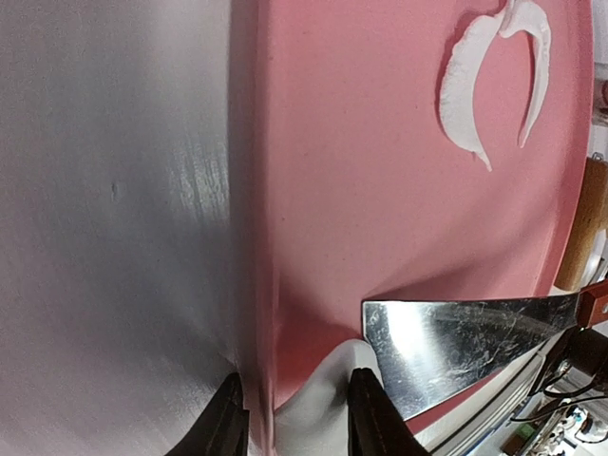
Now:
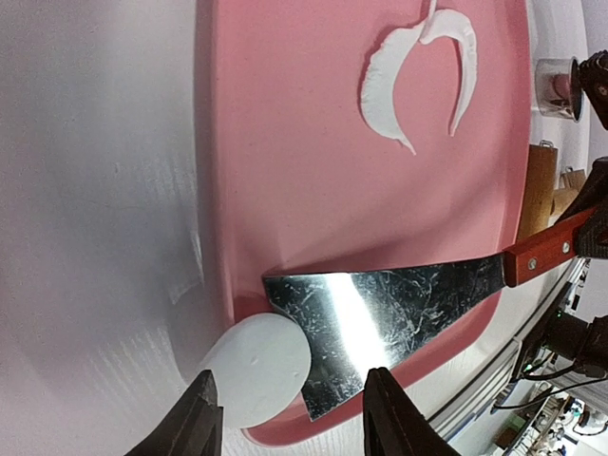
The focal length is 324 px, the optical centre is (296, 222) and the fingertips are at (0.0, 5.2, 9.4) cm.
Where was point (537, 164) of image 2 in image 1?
[589, 179]
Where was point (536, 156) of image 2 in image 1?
[589, 170]
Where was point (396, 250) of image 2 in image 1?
[467, 276]
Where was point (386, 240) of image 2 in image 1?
[458, 266]
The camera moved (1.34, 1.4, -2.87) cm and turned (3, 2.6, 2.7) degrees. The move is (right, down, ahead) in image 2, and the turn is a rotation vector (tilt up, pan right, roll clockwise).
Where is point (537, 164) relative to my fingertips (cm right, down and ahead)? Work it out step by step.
Match in image 1: (589, 179)
Lens distortion: too large to triangulate
Depth ≈ 20.2 cm
Right of the camera ≈ 18.9 cm
Down from the camera ≈ -4.5 cm
Offset = (right, down, depth) − fingertips = (18.9, -4.5, 20.2) − (0.0, 5.2, 9.4) = (18.9, -9.7, 10.8) cm
Between the fingers? no
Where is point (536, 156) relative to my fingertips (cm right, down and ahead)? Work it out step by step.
Match in image 1: (589, 170)
Lens distortion: too large to triangulate
Depth ≈ 20.2 cm
Right of the camera ≈ 18.8 cm
Down from the camera ≈ -5.2 cm
Offset = (right, down, depth) − fingertips = (18.8, -5.2, 20.2) − (0.0, 5.2, 9.4) = (18.8, -10.4, 10.8) cm
Between the fingers? no
